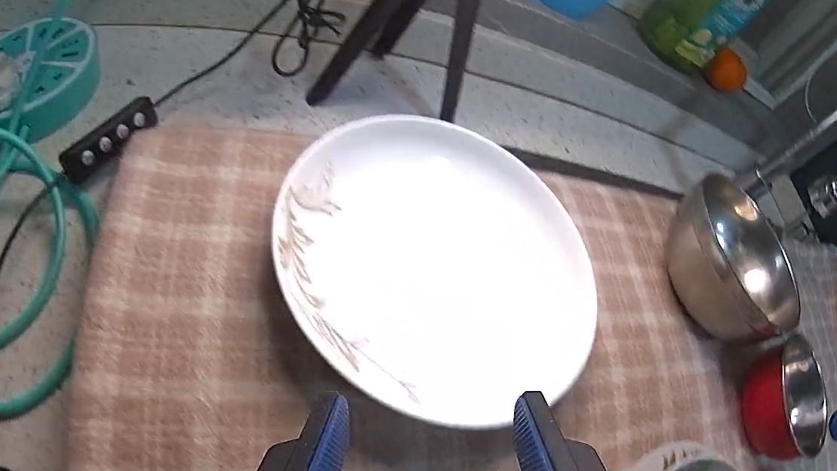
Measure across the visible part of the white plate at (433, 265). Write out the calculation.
Real size: about 17.8 cm
Edges: (293, 163), (576, 380)
Size in the image = sqrt((576 - 293)^2 + (380 - 163)^2) = 357 px
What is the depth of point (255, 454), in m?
0.18
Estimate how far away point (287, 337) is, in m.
0.21
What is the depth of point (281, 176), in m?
0.24
